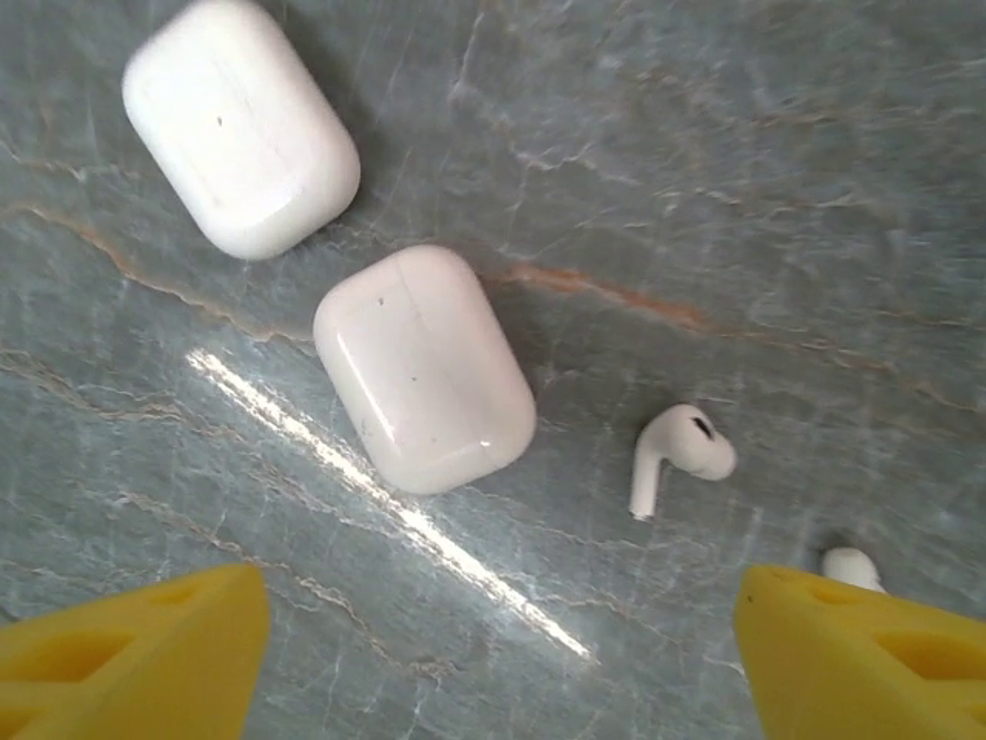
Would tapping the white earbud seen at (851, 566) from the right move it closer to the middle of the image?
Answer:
yes
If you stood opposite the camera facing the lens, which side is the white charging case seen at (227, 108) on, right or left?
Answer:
right
